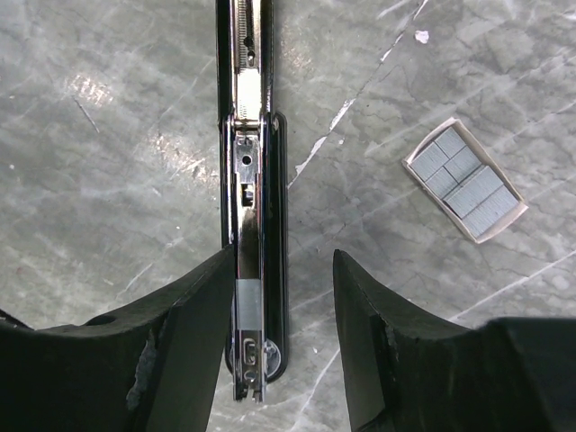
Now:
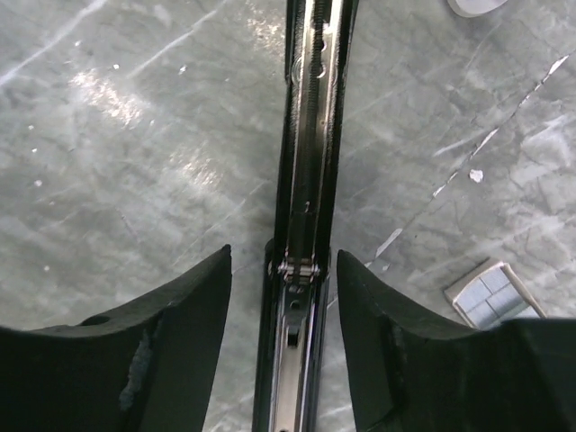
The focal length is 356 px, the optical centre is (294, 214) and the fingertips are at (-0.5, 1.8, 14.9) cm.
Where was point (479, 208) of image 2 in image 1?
[428, 71]
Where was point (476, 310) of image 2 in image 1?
[435, 178]
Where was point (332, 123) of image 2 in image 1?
out of view
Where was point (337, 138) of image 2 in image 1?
out of view
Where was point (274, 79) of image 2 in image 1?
out of view
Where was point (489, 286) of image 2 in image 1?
[445, 151]
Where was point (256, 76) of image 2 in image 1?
out of view
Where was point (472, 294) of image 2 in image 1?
[429, 161]
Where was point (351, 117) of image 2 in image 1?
out of view
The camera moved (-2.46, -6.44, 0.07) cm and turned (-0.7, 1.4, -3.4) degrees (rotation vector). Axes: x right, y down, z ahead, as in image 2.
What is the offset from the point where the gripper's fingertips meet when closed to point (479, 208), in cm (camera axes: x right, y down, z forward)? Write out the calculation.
Same point in image 1: (428, 71)
Lens distortion: small
Without the rotation = (428, 71) rotated by (0.7, -1.4, 3.4) degrees = (427, 75)
Disparity in y = 75 - 208 = -133 px
Pixels from centre = 75 - 214 = -139 px
Depth = (focal length * move down - pixels from centre * move ahead) / disparity = (356 * (-6.44) - (-139) * 0.07) / (-133) = (-2292.64 - (-9.73)) / (-133) = -2282.91 / (-133) = 17.2 cm
Right of the camera = (x - centre x) * depth / focal length = (479 - 294) * 17.2 / 356 = 8.9 cm
Down from the camera = (y - centre y) * depth / focal length = (208 - 214) * 17.2 / 356 = -0.3 cm
From the fingertips = (right, down, depth) - fingertips = (8.9, -0.3, 17.2) - (-0.5, 1.8, 14.9) = (9.4, -2.1, 2.3) cm
Between the fingers? no
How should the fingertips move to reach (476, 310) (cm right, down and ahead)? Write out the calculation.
Same point in image 1: (435, 178)
Lens distortion: small
Without the rotation = (435, 178) rotated by (0.7, -1.4, 3.4) degrees = (427, 182)
Disparity in y = 182 - 310 = -128 px
Pixels from centre = 182 - 214 = -32 px
Depth = (focal length * move down - pixels from centre * move ahead) / disparity = (356 * (-6.44) - (-32) * 0.07) / (-128) = (-2292.64 - (-2.24)) / (-128) = -2290.4 / (-128) = 17.9 cm
Right of the camera: about 9.3 cm
Down from the camera: about 4.9 cm
From the fingertips = (right, down, depth) - fingertips = (9.3, 4.9, 17.9) - (-0.5, 1.8, 14.9) = (9.8, 3.1, 3.0) cm
Between the fingers? no
